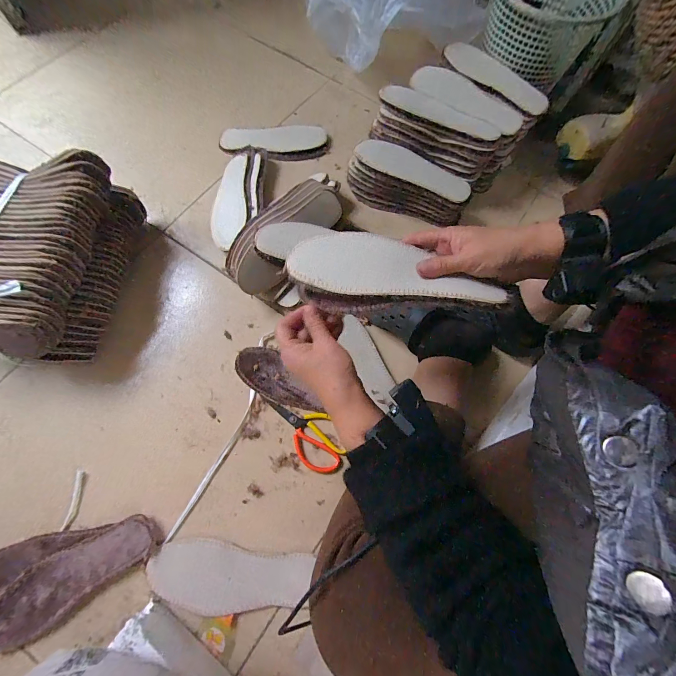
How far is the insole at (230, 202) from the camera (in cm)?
67.4
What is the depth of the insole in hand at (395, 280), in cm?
35.6
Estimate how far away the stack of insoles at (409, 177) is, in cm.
67.3
